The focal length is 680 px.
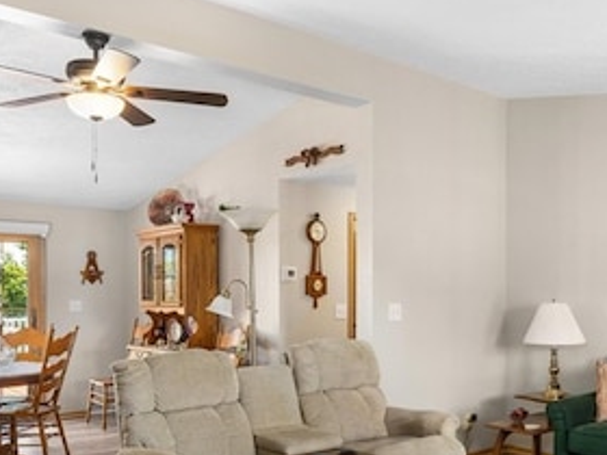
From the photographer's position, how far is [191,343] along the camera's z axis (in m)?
6.33

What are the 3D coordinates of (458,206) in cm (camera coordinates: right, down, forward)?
(119, -15, 509)

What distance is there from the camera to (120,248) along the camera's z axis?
8015 mm

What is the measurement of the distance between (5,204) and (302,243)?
130 inches

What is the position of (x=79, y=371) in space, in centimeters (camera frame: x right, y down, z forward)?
(-242, 160, 753)

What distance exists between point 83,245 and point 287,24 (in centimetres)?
456

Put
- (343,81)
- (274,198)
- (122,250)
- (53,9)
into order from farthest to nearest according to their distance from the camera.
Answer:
(122,250) → (274,198) → (343,81) → (53,9)

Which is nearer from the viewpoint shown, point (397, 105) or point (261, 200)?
point (397, 105)

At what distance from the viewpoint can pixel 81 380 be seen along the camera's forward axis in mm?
7528

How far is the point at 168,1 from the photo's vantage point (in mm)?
3664

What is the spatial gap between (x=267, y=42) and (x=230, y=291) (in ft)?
9.34

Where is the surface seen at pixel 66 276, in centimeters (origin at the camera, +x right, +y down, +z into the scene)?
(-253, 56, 761)

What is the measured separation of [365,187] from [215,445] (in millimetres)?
2107

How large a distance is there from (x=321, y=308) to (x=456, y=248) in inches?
58.0

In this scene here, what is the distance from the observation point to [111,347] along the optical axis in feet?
25.7

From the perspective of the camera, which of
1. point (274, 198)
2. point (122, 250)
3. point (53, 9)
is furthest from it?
point (122, 250)

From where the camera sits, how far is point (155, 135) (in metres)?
6.08

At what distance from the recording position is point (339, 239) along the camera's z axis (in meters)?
6.07

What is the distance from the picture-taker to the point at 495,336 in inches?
205

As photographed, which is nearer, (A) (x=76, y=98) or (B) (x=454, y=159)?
(A) (x=76, y=98)

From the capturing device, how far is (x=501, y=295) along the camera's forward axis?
5.28 meters

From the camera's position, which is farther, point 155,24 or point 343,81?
point 343,81

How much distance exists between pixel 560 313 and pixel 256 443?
7.61ft
